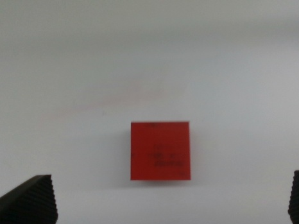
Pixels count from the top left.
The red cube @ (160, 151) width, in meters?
0.053 meters
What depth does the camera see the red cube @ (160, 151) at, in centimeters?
25.8 centimeters
